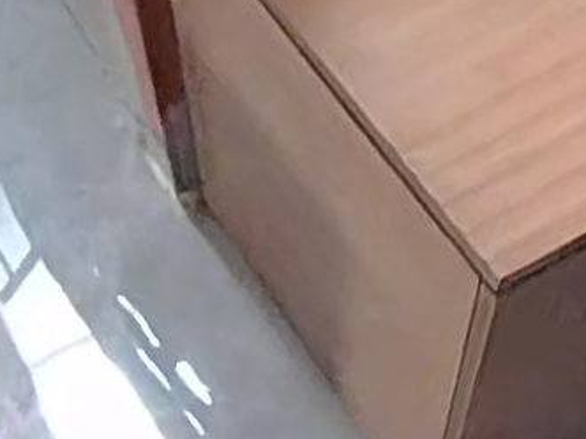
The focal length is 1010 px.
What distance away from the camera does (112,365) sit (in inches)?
24.54

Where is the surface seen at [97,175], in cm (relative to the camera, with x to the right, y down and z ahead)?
(-13.5, -3.0, 70.1)

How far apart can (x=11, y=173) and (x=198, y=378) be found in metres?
0.205

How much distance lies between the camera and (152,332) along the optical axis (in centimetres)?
63.4

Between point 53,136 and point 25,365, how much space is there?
0.175 m

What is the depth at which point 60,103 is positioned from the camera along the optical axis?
74.0 centimetres

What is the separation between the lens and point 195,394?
23.99 inches

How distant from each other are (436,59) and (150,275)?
0.314m

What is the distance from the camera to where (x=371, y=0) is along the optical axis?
414mm

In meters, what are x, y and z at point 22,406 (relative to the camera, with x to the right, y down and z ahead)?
(-0.168, 0.116, 0.617)

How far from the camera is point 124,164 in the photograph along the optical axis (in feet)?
2.322

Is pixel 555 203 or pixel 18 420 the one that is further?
pixel 18 420

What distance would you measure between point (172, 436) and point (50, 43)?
1.103 ft

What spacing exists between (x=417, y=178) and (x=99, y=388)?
324 millimetres

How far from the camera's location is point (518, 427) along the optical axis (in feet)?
1.961

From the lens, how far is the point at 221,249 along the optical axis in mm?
666

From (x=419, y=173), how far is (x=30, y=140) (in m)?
0.422

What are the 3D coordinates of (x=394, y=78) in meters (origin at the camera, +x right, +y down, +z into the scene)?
(0.038, -0.053, 0.390)

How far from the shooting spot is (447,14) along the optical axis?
0.406 meters
